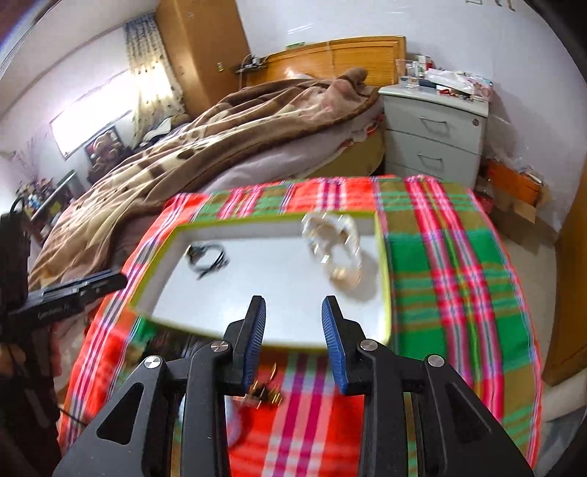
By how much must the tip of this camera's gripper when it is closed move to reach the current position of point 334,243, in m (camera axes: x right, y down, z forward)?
(0.040, -0.039, 0.089)

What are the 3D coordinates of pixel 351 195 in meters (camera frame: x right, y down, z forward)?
(0.086, -0.074, 0.313)

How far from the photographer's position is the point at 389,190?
1.005 feet

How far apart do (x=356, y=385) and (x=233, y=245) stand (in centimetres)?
25.5

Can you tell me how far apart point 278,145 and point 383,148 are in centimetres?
47.9

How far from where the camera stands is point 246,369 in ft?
0.231

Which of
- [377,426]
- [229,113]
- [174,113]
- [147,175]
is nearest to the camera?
[377,426]

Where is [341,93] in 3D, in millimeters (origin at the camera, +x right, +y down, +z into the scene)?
(183, -567, 684)

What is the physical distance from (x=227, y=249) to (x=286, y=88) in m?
1.246

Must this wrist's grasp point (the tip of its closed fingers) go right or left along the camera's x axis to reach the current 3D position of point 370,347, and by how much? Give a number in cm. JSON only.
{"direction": "right", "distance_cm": 2.8}

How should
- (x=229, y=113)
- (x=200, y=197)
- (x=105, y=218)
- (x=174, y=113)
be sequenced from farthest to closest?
(x=174, y=113), (x=229, y=113), (x=105, y=218), (x=200, y=197)

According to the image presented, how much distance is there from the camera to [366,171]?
811 millimetres

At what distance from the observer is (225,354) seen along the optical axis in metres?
0.072

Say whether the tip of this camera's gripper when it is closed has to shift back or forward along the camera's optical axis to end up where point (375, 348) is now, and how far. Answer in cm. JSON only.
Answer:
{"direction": "back", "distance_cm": 5.5}

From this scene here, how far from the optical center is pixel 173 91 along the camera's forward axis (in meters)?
1.780

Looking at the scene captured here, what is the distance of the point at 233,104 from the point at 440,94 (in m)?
1.163

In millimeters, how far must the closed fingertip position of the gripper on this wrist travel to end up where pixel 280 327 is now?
82

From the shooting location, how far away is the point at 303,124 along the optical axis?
0.605m

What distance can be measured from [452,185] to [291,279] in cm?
29.9

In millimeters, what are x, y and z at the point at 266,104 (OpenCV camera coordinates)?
(-121, -685, 931)

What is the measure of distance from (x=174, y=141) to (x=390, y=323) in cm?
122.4

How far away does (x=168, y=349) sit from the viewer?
203mm

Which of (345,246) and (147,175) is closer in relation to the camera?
(345,246)

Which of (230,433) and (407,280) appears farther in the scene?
(407,280)

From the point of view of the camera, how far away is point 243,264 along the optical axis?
0.267 meters

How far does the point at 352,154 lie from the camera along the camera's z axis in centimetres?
73.7

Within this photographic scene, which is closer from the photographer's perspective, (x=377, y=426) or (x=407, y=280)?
(x=377, y=426)
